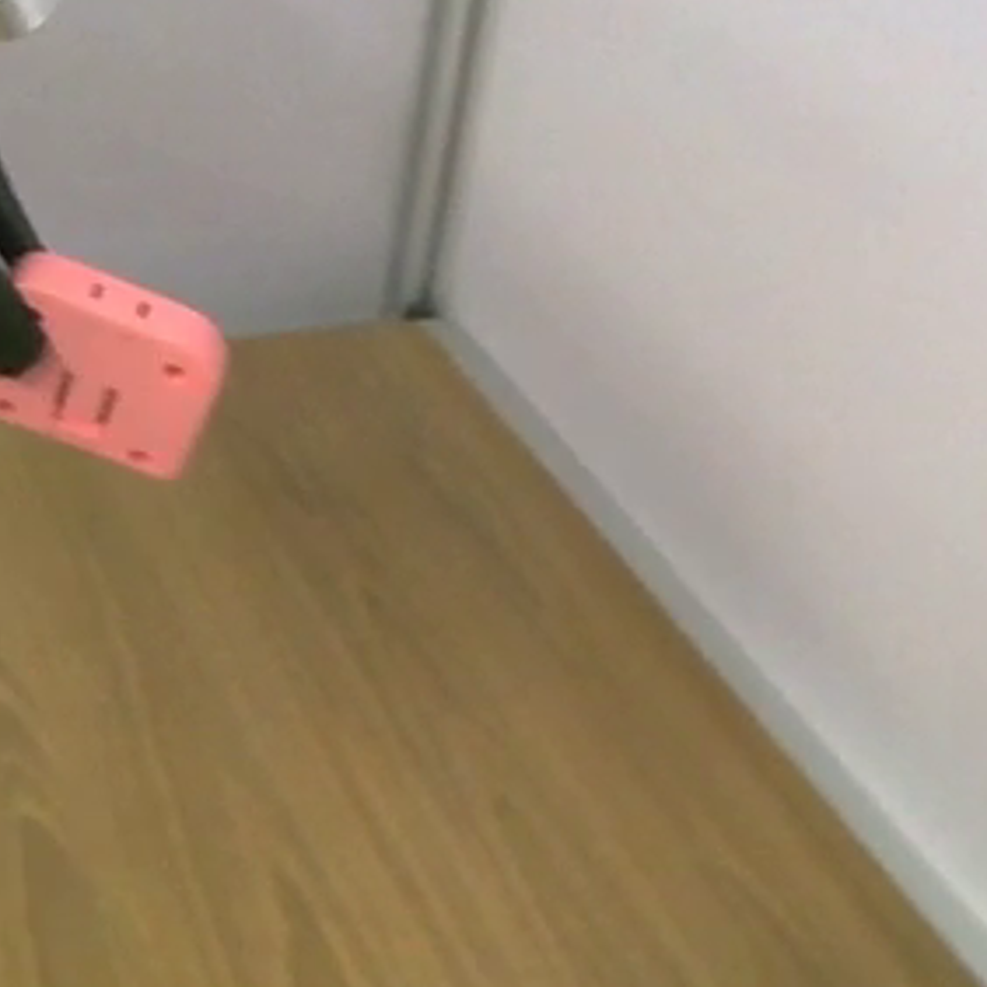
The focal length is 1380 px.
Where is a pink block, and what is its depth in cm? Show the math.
Pixel: (124, 386)
Edges: (69, 443), (133, 284)
Size in pixels = sqrt((133 - 69)**2 + (443 - 284)**2) = 171 px
Actual size ~ 4.8 cm
Distance = focal length * actual size / size in pixels = 1380 * 4.8 / 171 = 38.7 cm
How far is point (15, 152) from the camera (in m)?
0.683
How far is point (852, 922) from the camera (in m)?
0.497
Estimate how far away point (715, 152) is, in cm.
58.4
